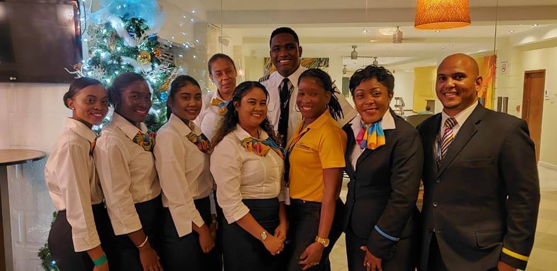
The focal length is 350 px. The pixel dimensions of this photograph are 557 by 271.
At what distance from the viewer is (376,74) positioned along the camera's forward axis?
5.48 feet

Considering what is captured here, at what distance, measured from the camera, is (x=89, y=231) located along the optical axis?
5.32 feet

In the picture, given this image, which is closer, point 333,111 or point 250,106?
point 250,106

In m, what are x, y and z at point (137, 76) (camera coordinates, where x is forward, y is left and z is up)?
(1.87, 0.74, 0.31)

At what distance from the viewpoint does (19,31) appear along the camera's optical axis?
2.73 meters

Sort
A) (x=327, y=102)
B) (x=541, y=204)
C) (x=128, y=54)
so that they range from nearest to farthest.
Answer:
(x=327, y=102), (x=128, y=54), (x=541, y=204)

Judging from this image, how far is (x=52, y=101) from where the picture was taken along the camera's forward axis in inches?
114

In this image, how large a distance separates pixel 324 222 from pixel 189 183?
729mm

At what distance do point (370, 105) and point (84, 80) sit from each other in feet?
4.58

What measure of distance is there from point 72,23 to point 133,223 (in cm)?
193

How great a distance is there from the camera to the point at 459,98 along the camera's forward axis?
157 cm

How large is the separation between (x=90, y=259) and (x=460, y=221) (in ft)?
5.66

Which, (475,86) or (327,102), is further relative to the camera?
(327,102)

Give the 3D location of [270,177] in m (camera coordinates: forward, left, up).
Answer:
(1.81, 0.04, -0.21)

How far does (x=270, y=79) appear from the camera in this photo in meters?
2.54

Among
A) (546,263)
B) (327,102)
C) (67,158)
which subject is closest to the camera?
(67,158)

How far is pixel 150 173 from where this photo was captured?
182 centimetres

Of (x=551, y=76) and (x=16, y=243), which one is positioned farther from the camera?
(x=551, y=76)

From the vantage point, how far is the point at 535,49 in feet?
21.7

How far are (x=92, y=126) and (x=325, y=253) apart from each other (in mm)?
1380

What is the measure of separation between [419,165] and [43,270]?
312 cm

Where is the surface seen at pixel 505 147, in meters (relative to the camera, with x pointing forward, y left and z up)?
(1.46, -0.94, -0.05)

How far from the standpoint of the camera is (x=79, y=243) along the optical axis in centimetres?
160
